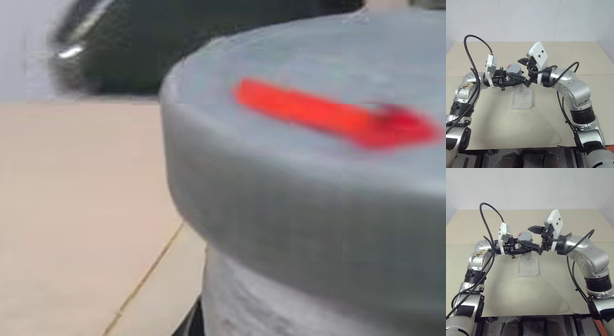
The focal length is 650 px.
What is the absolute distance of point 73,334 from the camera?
0.346 metres

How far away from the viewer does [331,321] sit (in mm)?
51

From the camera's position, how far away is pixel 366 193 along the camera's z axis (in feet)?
0.162

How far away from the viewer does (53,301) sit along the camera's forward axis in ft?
1.234

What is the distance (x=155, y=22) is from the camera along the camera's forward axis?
71 millimetres

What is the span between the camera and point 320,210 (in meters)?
0.051

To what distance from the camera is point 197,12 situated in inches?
2.99

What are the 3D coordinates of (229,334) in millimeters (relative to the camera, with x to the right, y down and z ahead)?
(1, 15, 58)

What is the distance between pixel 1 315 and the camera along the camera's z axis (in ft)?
1.223

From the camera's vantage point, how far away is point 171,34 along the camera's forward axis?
73 mm
